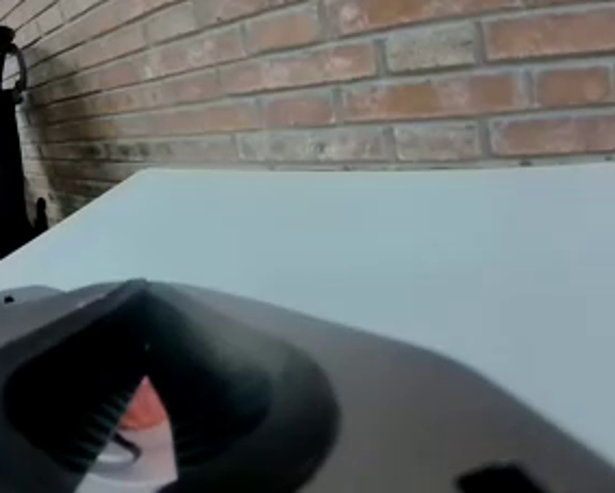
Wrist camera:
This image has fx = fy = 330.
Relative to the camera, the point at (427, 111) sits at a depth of 16.2 inches.
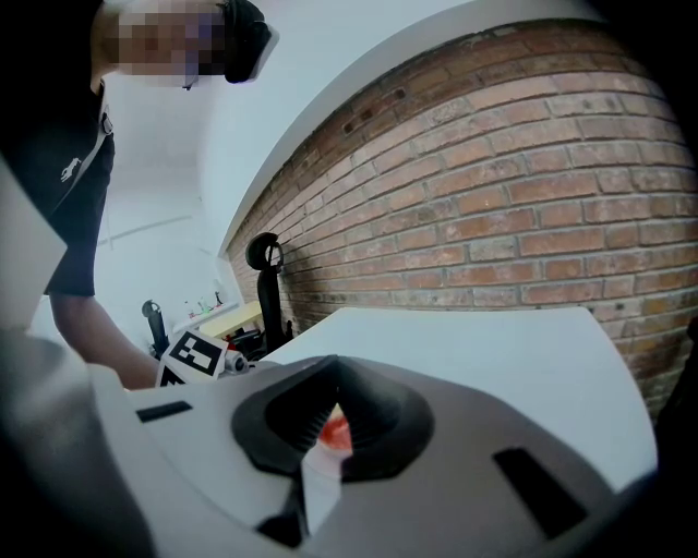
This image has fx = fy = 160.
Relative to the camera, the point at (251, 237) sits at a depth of 44.3 inches.
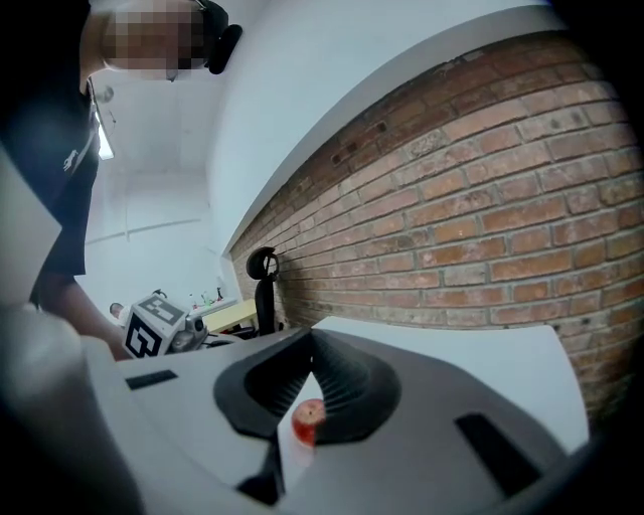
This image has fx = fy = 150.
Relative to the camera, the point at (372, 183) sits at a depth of 16.6 inches.
